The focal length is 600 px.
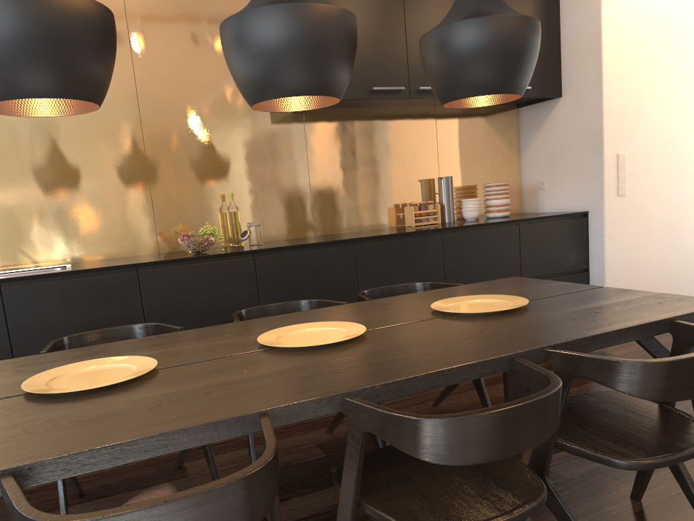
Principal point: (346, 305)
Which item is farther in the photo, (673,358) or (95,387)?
(95,387)

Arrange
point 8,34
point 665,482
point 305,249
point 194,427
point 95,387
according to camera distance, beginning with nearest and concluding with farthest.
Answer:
point 194,427, point 8,34, point 95,387, point 665,482, point 305,249

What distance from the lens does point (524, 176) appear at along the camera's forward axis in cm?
492

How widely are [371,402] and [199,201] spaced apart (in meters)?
2.91

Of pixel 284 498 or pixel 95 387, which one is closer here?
pixel 95 387

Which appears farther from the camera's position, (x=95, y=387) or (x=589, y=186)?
(x=589, y=186)

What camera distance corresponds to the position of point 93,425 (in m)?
1.29

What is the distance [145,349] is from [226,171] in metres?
2.19

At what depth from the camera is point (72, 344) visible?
2.44 metres

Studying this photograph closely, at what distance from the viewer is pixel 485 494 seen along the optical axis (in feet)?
4.68

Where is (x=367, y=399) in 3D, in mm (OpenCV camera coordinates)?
(48, 219, 1402)

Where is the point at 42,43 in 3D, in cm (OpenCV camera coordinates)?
(-70, -60, 138)

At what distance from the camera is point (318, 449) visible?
2.76m

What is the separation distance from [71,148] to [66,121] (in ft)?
0.52

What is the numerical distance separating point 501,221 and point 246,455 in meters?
2.35

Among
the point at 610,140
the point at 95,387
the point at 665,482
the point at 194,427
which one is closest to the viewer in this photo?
the point at 194,427

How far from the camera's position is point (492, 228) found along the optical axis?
13.2 ft

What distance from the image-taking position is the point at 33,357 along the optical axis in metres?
2.04

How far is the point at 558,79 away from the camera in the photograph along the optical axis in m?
4.40

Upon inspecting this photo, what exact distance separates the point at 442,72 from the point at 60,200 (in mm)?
2550

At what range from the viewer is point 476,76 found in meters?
1.95

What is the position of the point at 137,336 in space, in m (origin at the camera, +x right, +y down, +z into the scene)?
(-0.90, 0.13, 2.57)

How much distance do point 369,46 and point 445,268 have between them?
4.83 feet
